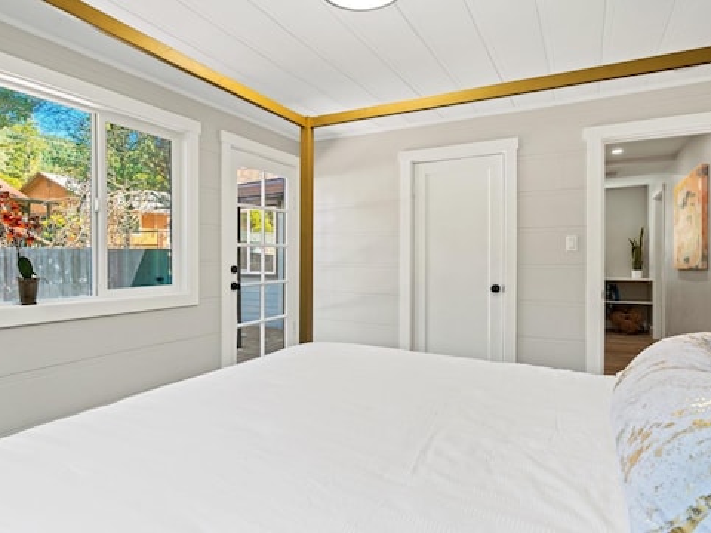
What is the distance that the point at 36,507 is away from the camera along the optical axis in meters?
0.72

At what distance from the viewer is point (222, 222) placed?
3.28 m

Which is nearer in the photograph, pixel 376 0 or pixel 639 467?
pixel 639 467

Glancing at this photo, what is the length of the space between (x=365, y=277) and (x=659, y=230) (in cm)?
430

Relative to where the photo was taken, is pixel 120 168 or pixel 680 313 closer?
pixel 120 168

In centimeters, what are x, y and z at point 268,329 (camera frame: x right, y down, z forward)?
(-73, 53, 371)

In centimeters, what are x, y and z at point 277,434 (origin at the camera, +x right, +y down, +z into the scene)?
(-18, 39, 104)

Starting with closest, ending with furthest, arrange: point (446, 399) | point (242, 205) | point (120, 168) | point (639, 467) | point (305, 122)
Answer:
point (639, 467) < point (446, 399) < point (305, 122) < point (120, 168) < point (242, 205)

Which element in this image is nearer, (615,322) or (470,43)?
(470,43)

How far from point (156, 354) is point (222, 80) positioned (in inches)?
72.2

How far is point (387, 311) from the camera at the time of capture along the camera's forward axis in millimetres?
3837

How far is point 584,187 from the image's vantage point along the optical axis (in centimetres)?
311

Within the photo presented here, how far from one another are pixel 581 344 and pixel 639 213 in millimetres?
4179

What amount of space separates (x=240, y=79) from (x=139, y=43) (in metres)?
1.54

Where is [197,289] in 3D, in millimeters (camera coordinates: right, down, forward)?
(-1096, 159, 3069)

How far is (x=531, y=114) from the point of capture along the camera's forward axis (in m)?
3.30

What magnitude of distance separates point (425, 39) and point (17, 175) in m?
2.23

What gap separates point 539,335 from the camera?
3255mm

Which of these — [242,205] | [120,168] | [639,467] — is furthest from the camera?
[242,205]

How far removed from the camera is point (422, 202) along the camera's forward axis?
3.74 metres

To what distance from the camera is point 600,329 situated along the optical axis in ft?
10.0

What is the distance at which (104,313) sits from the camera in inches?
98.8

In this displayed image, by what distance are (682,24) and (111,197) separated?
324cm
